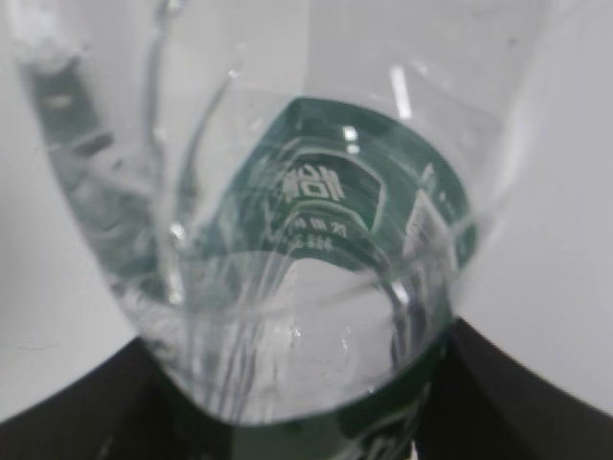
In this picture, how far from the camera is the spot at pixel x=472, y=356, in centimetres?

8.3 centimetres.

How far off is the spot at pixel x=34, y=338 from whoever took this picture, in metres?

0.198 metres.

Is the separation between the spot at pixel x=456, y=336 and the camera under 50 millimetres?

No.

